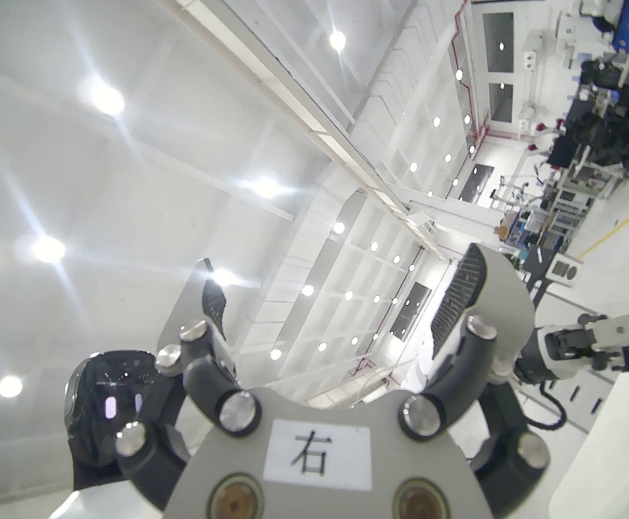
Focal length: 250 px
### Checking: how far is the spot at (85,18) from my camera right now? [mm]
2186 mm

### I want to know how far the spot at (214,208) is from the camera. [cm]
397.0 cm

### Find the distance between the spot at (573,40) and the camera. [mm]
2452 mm

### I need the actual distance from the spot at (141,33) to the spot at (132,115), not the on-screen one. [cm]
94.9 cm

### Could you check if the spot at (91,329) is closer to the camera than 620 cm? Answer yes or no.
yes

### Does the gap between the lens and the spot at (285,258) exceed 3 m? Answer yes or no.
yes

